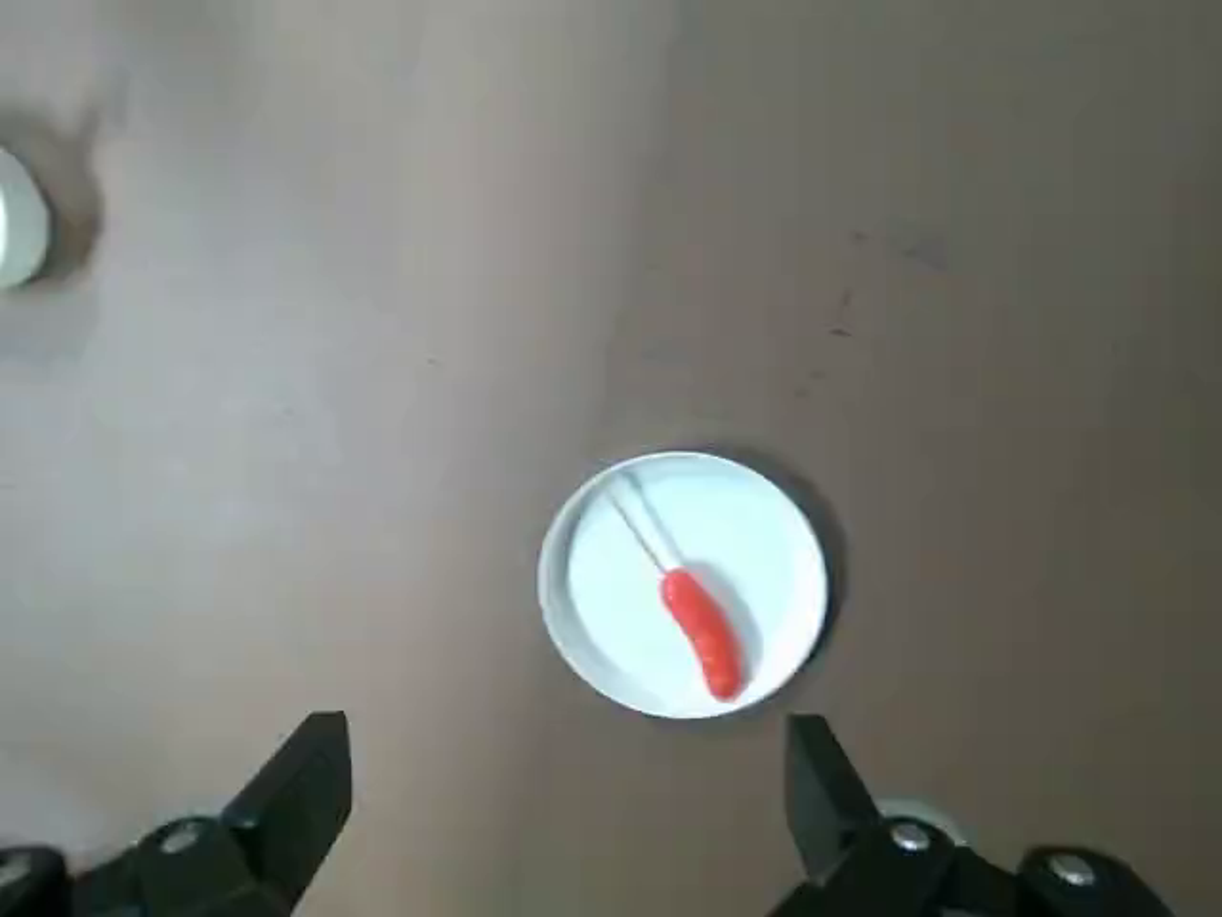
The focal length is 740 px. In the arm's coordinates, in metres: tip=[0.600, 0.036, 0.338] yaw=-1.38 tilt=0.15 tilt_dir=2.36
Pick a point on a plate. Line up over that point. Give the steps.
Plate: pixel (722, 524)
Spot straight below the gripper: (663, 445)
Offset right in the image: about 0.038 m
Offset up in the image: about -0.050 m
Image right, in the arm's axes = (cos(yaw), sin(yaw)) = (cos(-1.38), sin(-1.38)) = (0.190, -0.982)
Image up, in the arm's axes = (-sin(yaw), cos(yaw)) = (0.982, 0.190)
Move = offset right * image right + offset up * image up = 0.038 * (0.190, -0.982) + (-0.050) * (0.982, 0.190) = (-0.042, -0.047) m
New position = tip + move = (0.600, 0.036) + (-0.042, -0.047) = (0.558, -0.011) m
Distance to move = sqrt((-0.042)^2 + (-0.047)^2) = 0.063 m
Already lined up (within 0.02 m)? 0.063 >= 0.02, so no
